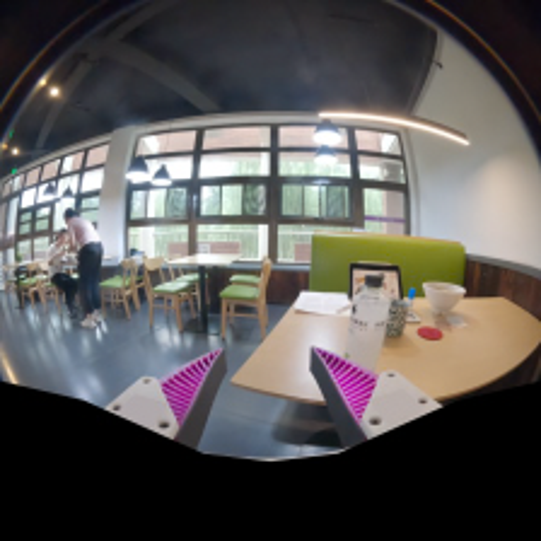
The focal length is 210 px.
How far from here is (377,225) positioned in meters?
3.215

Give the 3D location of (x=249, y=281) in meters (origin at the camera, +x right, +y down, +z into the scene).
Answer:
(-0.257, 0.141, 2.472)

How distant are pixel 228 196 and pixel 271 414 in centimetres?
297.4

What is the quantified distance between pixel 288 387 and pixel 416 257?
140.7cm

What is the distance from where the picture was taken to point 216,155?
3.026m

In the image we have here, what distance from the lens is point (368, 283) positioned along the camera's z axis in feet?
1.035

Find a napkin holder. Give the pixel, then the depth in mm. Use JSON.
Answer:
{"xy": [394, 320], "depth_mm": 474}

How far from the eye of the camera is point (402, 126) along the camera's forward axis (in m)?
2.666

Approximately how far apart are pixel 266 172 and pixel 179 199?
4.818ft

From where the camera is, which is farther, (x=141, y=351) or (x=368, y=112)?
(x=368, y=112)

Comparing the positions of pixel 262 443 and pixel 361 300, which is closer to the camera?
pixel 361 300

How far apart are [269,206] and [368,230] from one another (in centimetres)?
168.3

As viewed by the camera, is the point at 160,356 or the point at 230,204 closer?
the point at 160,356

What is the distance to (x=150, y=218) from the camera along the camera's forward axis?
3058mm

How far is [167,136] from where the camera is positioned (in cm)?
284.5

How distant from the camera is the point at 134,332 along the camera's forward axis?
1.880 meters

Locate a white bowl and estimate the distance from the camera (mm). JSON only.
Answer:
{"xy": [443, 300], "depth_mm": 566}

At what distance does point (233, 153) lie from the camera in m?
3.033

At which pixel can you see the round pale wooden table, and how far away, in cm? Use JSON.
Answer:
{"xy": [387, 351], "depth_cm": 41.8}

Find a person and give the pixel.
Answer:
(85, 262)

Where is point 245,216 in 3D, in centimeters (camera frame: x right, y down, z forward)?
(-41.4, -82.4, 318.9)
